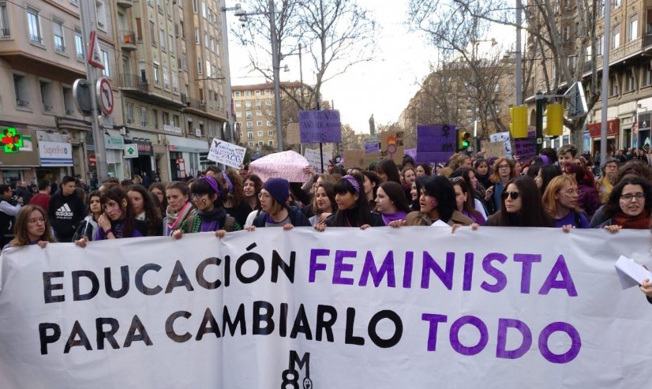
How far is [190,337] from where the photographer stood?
348 cm

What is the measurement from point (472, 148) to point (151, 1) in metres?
26.4

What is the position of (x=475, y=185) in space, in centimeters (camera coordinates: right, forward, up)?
(197, 639, 12)

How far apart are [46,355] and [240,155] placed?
295 inches

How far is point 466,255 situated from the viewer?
10.2 ft

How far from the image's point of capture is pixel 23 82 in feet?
79.4

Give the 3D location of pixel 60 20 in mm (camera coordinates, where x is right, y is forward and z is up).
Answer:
(-13891, 26011, 9120)

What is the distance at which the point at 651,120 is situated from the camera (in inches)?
1182

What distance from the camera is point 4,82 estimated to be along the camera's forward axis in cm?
2260

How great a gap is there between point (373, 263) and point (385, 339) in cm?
51

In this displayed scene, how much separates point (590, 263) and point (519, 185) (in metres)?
0.75

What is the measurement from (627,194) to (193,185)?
11.0 feet

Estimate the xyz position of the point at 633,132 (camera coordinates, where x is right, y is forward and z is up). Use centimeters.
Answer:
(2076, 3262, 420)

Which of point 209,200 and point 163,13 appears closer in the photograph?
point 209,200

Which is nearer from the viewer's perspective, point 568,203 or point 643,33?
point 568,203

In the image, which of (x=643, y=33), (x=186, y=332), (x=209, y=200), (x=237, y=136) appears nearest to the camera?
(x=186, y=332)

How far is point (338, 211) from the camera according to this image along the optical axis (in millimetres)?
4141

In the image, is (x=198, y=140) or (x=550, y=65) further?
(x=198, y=140)

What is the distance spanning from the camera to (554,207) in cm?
399

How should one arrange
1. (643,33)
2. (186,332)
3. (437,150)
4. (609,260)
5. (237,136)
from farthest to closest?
1. (643,33)
2. (237,136)
3. (437,150)
4. (186,332)
5. (609,260)

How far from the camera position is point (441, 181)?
370cm

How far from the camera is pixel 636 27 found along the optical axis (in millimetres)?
31469

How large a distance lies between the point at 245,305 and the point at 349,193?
49.4 inches
